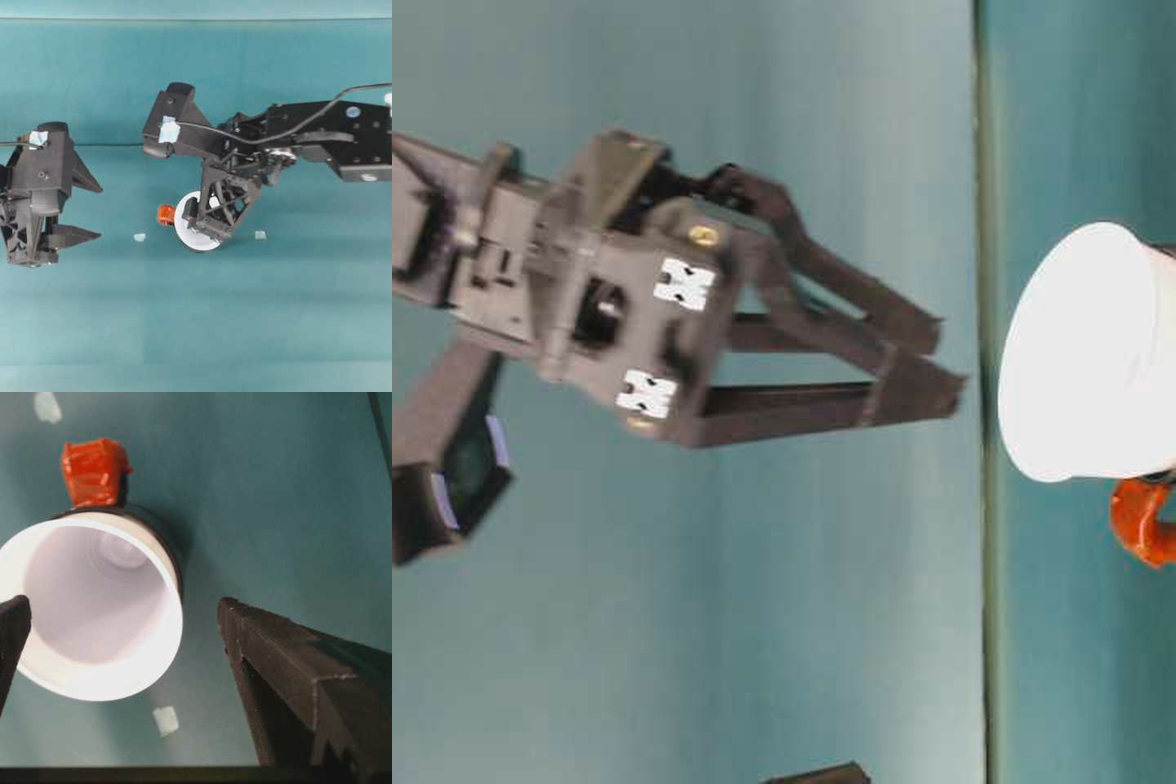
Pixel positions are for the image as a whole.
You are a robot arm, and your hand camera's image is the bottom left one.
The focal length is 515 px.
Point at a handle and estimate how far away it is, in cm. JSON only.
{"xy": [94, 472], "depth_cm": 21.2}
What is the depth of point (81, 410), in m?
0.26
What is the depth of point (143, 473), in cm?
26.8
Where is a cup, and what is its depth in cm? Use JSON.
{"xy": [91, 613], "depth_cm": 25.2}
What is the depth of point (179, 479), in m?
0.27
